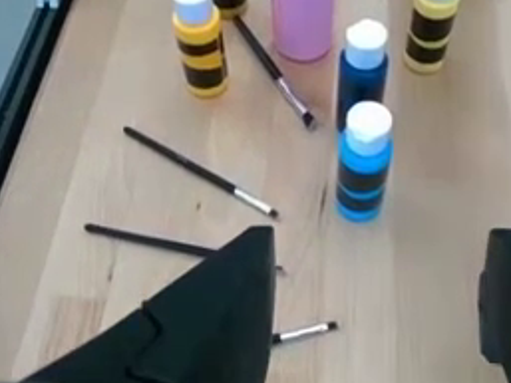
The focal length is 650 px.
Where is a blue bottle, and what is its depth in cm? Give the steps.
Pixel: (366, 129)
Edges: (340, 160), (387, 162)
Apparent size = sqrt((387 - 340)^2 + (162 - 160)^2) = 47 px
Physical size ≈ 3.0 cm
Depth = focal length * physical size / apparent size = 650 * 3.0 / 47 = 41.5 cm
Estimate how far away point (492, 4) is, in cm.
58.5
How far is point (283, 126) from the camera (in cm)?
50.2
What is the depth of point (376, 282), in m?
0.432
